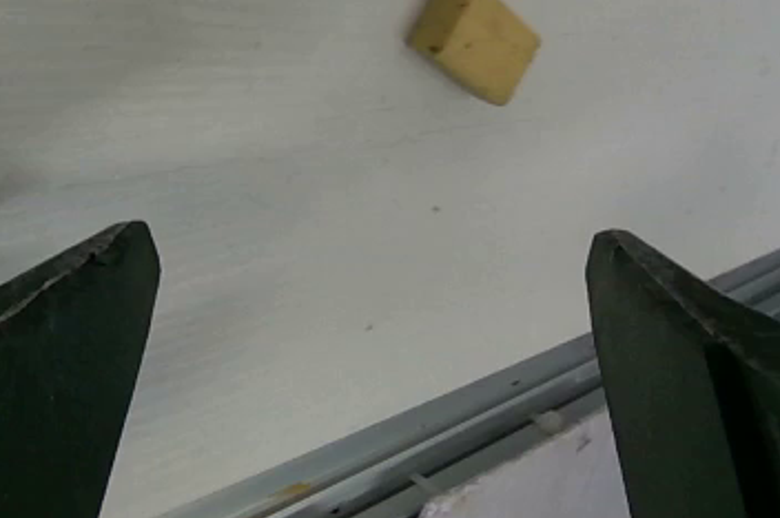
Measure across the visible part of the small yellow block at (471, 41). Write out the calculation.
Actual size: about 2.2 cm
Endpoints: (447, 74), (501, 3)
Apparent size = sqrt((501 - 447)^2 + (74 - 3)^2) = 89 px
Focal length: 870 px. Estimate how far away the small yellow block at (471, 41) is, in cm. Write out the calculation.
Depth = focal length * actual size / apparent size = 870 * 2.2 / 89 = 21.5 cm
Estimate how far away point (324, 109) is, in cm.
20.6
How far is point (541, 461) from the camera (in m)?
0.337
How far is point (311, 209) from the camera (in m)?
0.214
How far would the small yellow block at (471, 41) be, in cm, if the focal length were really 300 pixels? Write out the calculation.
Depth = focal length * actual size / apparent size = 300 * 2.2 / 89 = 7.4 cm
